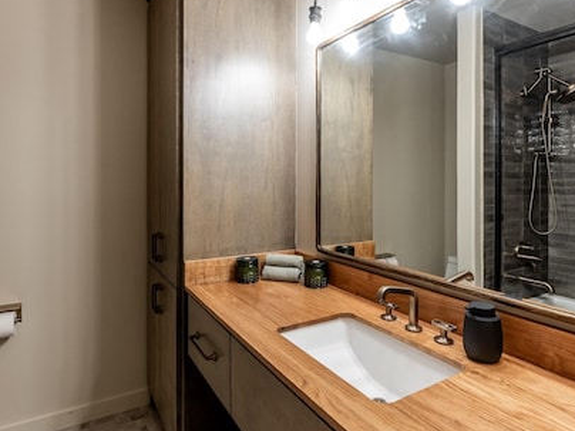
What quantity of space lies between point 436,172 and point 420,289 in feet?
1.28

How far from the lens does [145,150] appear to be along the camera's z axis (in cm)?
220

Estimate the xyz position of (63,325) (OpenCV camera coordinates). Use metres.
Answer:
(-1.22, 0.60, 2.04)

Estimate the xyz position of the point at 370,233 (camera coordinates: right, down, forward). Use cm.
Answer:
(34, 8, 149)

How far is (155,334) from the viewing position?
2008 mm

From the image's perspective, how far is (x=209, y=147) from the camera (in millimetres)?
1630

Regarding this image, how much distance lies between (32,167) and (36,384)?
1147 mm

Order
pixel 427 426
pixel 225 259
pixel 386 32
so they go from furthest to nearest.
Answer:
pixel 225 259
pixel 386 32
pixel 427 426

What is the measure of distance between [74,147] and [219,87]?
0.97m

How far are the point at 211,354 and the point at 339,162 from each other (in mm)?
938

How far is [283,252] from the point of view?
72.4 inches

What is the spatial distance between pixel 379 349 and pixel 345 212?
642 millimetres

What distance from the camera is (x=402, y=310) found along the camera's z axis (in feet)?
4.12

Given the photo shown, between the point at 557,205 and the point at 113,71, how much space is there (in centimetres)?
220

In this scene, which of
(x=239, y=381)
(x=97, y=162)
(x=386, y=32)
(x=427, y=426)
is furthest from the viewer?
(x=97, y=162)

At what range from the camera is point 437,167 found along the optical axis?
4.01ft

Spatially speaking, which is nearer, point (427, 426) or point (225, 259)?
point (427, 426)

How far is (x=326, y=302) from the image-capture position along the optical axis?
4.54ft

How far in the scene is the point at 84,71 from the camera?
205 cm

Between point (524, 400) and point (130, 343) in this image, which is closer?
point (524, 400)

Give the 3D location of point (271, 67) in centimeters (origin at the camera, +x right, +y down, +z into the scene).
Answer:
(-8, -71, 177)

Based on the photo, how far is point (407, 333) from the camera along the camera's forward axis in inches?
42.4
